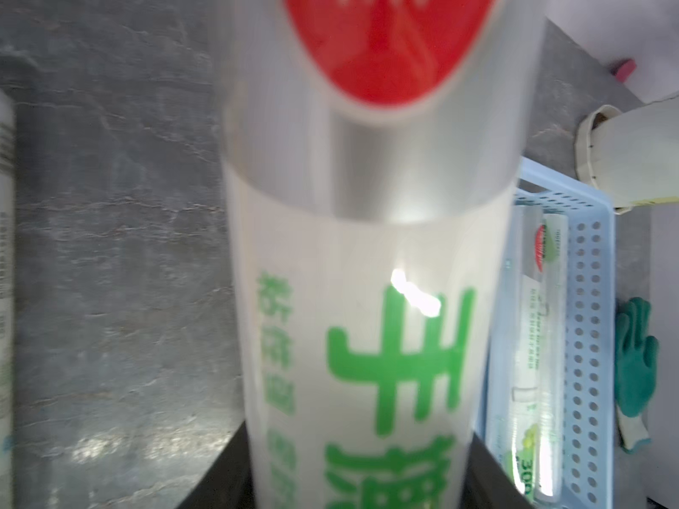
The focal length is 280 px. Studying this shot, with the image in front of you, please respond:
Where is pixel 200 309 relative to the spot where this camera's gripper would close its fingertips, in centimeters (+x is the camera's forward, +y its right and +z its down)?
(13.0, -11.1, -0.9)

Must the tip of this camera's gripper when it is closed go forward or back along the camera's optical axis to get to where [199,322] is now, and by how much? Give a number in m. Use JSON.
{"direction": "forward", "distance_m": 0.130}

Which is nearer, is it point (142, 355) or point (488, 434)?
point (142, 355)

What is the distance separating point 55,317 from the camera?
19.2cm

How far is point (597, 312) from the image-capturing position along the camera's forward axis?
1.014 feet

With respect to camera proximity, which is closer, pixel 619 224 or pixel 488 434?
pixel 488 434

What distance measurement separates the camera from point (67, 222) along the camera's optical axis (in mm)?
196

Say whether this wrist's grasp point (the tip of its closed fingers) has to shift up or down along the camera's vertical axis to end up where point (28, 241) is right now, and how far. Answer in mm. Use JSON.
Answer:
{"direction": "up", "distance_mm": 57}

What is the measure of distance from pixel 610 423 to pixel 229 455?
0.410 meters

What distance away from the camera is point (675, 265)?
0.530 meters

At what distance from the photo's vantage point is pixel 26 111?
0.191 m

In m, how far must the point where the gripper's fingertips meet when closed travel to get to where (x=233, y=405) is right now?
0.174

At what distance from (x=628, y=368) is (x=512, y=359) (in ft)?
1.062

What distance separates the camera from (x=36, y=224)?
0.623 ft

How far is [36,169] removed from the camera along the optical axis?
0.627 ft

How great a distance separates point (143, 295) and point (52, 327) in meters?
0.052

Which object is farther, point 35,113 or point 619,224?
point 619,224

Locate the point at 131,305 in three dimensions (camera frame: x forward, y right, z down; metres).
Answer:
(0.208, -0.150, 0.034)

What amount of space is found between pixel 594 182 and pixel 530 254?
235 millimetres

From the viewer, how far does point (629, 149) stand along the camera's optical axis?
1.269 feet

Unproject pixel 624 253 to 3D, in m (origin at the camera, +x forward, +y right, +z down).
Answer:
(0.500, 0.511, -0.003)

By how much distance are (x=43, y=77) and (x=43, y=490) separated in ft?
0.830

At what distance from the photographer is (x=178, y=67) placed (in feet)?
0.748

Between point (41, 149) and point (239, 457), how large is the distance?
241 mm

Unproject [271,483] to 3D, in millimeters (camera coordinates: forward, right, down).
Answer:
(61, -14, 45)

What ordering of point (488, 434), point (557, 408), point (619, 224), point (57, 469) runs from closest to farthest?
point (57, 469) → point (488, 434) → point (557, 408) → point (619, 224)

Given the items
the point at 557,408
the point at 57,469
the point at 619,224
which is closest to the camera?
the point at 57,469
